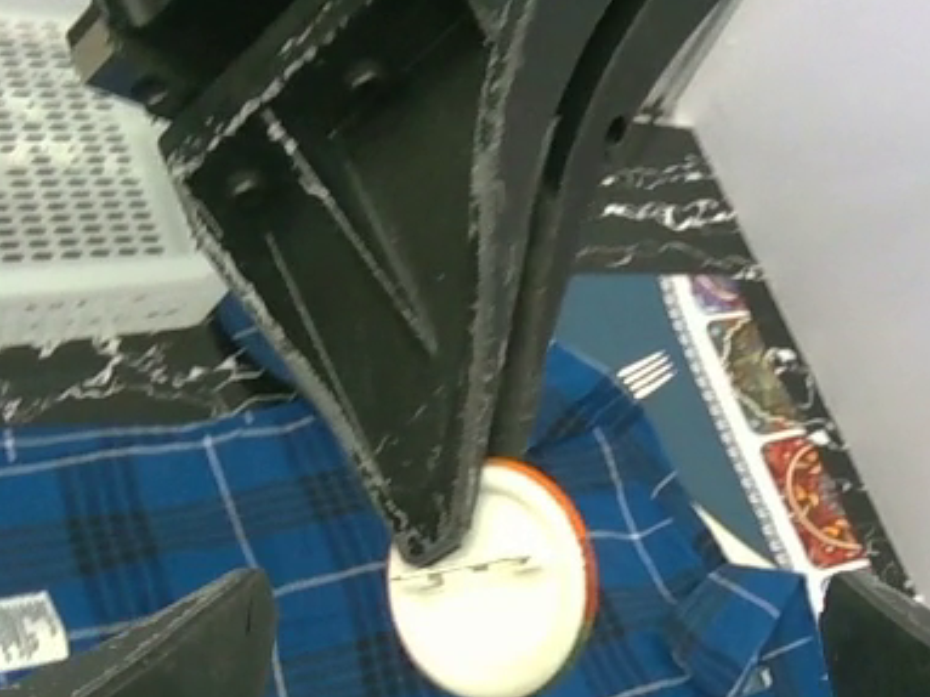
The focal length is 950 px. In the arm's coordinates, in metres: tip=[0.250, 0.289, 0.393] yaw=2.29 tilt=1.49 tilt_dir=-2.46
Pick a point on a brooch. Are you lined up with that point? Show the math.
Brooch: pixel (491, 579)
Spot straight below the gripper: (498, 636)
Gap right in the image ≈ -0.003 m
Gap up in the image ≈ 0.009 m
Image right, in the arm's axes = (cos(yaw), sin(yaw)) = (cos(2.29), sin(2.29)) = (-0.659, 0.752)
Image up, in the arm's axes = (-sin(yaw), cos(yaw)) = (-0.752, -0.659)
Move = gap right × image right + gap up × image up = -0.003 × (-0.659, 0.752) + 0.009 × (-0.752, -0.659) = (-0.005, -0.008) m
Goal = tip + move = (0.250, 0.289) + (-0.005, -0.008) = (0.245, 0.281) m
Length of the move = √((-0.005)² + (-0.008)²) = 0.009 m
Lined up (within 0.02 m)? 0.009 < 0.02, so yes
